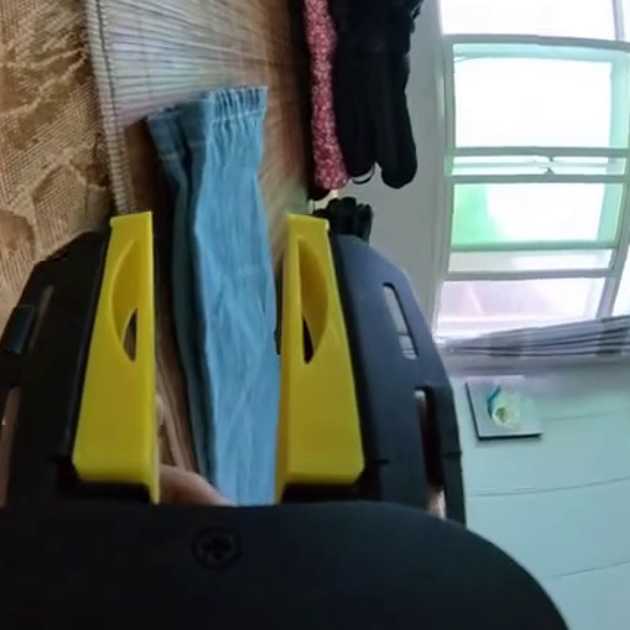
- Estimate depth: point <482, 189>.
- Maybe 326.8 centimetres.
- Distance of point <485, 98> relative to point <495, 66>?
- Around 26.4 centimetres.
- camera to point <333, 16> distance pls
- 84.3 centimetres.
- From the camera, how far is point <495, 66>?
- Approximately 269.4 centimetres.
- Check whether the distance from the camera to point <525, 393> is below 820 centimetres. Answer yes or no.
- yes
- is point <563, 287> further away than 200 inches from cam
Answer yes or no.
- no
